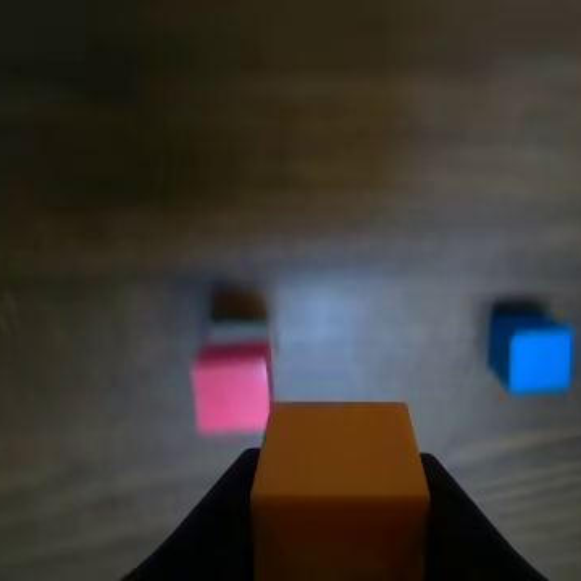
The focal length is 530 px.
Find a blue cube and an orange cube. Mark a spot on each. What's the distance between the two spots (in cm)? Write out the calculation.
Blue cube: at (531, 339), depth ≈ 21.1 cm
Orange cube: at (338, 493), depth ≈ 7.9 cm
Difference across the image ≈ 8.0 cm
Depth difference = 21.1 − 7.9 = 13.2 cm
Distance = √(difference across the image² + depth difference²) = √(8.0² + 13.2²) = 15.4 cm
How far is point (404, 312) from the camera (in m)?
0.231
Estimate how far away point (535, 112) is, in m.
0.218
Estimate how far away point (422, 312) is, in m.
0.232
